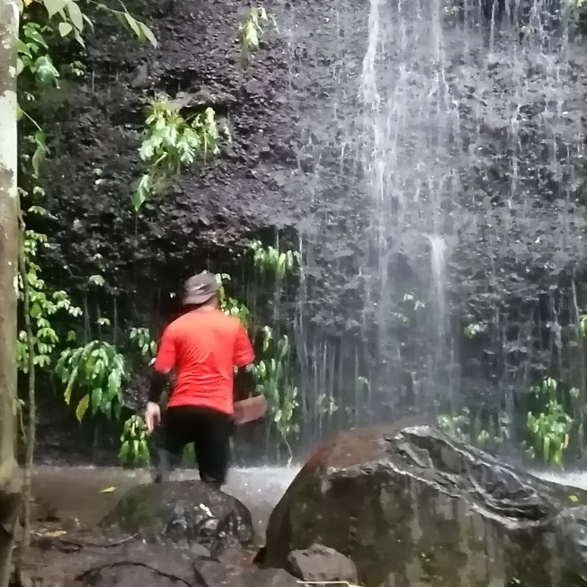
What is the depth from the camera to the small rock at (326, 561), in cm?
489.8
